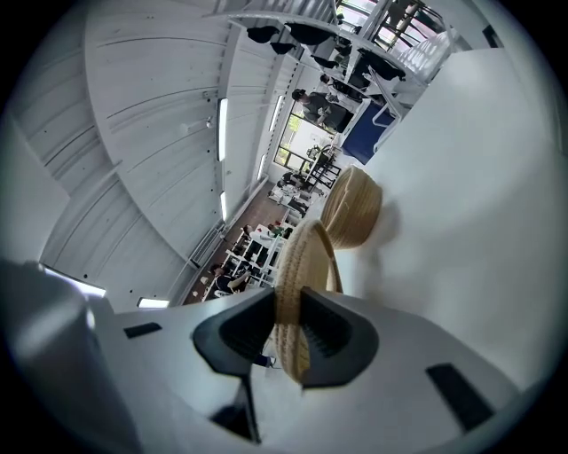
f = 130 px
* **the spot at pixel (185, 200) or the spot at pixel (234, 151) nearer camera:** The spot at pixel (185, 200).
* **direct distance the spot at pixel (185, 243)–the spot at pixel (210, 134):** 2.84 m.
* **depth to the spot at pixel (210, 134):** 2.21 m.
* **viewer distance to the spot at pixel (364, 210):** 0.25 m.
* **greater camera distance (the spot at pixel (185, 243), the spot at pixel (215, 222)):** The spot at pixel (215, 222).
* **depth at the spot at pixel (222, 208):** 3.69 m.
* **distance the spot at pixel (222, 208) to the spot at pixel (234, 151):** 1.71 m.
